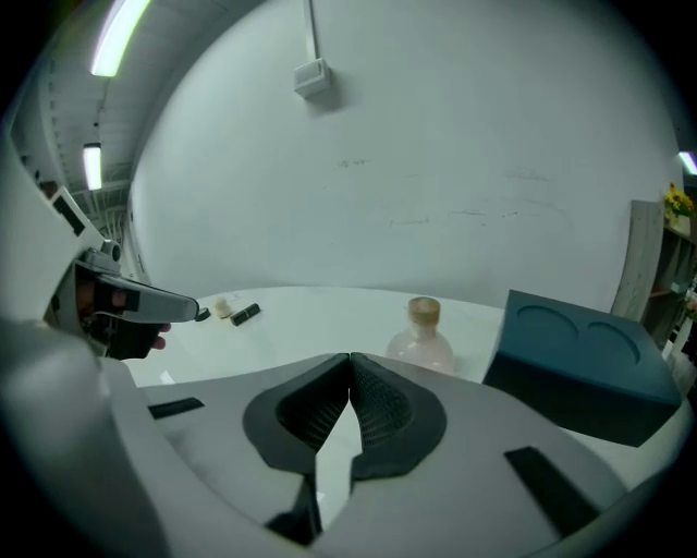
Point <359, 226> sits 38.4 cm from the camera.
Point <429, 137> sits 26.9 cm from the camera.
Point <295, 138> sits 35.2 cm from the camera.
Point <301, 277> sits 48.9 cm from the camera.
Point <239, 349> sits 26.8 cm from the camera.
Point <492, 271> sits 31.4 cm from the camera.
